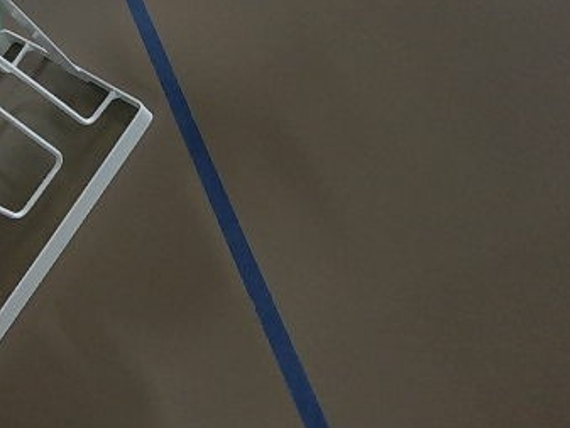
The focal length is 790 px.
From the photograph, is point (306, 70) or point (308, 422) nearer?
point (308, 422)

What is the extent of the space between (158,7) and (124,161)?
0.10 m

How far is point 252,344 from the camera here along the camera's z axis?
0.38m

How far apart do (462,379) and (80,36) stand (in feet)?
0.97

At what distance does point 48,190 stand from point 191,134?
8.9cm

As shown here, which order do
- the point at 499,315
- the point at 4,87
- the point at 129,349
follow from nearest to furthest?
the point at 499,315
the point at 129,349
the point at 4,87

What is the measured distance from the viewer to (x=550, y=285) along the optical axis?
1.148ft

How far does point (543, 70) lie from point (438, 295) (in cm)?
11.8

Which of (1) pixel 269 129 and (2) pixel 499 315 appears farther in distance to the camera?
(1) pixel 269 129

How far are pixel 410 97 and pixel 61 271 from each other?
0.20 m

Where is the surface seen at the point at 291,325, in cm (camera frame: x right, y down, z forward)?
(0.3, 5.2, 37.4)

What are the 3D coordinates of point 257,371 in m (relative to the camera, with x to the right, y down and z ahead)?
(-0.013, 0.073, 0.371)

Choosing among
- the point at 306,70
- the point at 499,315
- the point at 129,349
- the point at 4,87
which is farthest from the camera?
the point at 4,87

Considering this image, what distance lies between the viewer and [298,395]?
0.36 metres

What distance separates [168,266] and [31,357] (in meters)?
0.09

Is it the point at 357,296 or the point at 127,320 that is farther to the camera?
the point at 127,320

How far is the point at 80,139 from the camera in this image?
439 millimetres

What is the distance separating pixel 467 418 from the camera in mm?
341

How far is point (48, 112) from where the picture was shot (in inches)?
17.86

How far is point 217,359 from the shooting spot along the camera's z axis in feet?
1.24

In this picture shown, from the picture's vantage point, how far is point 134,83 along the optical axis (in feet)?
1.47

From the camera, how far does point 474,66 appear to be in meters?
0.39

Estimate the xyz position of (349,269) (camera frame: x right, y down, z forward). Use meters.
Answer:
(0.029, 0.026, 0.376)
